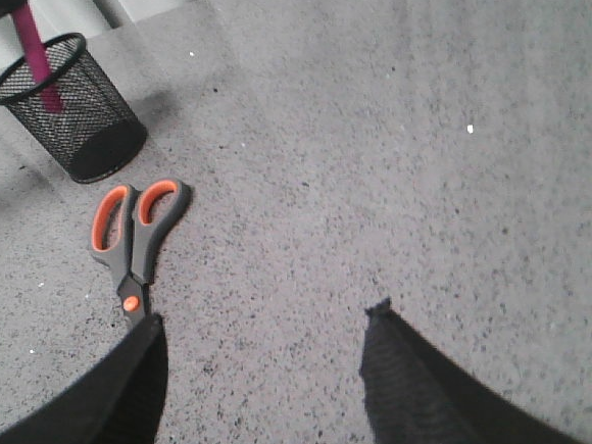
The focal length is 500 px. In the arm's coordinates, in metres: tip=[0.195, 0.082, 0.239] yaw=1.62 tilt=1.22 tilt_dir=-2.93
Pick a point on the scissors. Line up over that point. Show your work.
Scissors: at (130, 257)
Spot straight below the gripper: below the image
Error right in the image: about -0.149 m
Error up in the image: about 0.172 m
Image right, in the arm's axes = (cos(yaw), sin(yaw)) = (cos(1.62), sin(1.62)) = (-0.049, 0.999)
Image up, in the arm's axes = (-sin(yaw), cos(yaw)) = (-0.999, -0.049)
Move = error right * image right + error up * image up = -0.149 * (-0.049, 0.999) + 0.172 * (-0.999, -0.049) = (-0.165, -0.157) m
New position = tip + move = (0.195, 0.082) + (-0.165, -0.157) = (0.030, -0.075) m
Distance to move = sqrt((-0.165)^2 + (-0.157)^2) = 0.228 m
Already lined up (within 0.02 m)? 0.228 >= 0.02, so no
